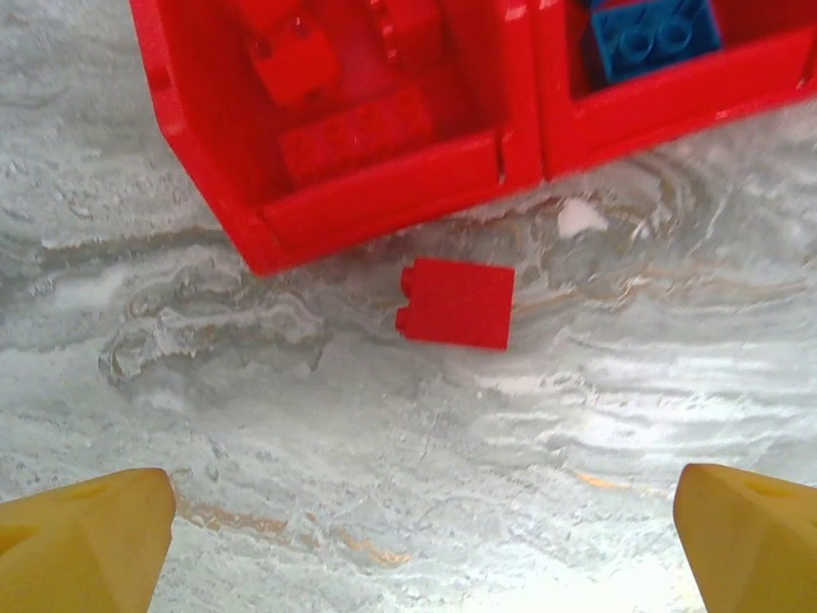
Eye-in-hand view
Q1. Because of the blue brick @ (x=636, y=38), which side of the frame is the risky lane, left or right?
A1. right

Q2. If the robot clears objects from left to right in the image, which does it pick first, the blue brick @ (x=636, y=38) or the dark red lego @ (x=461, y=303)?
A2. the dark red lego

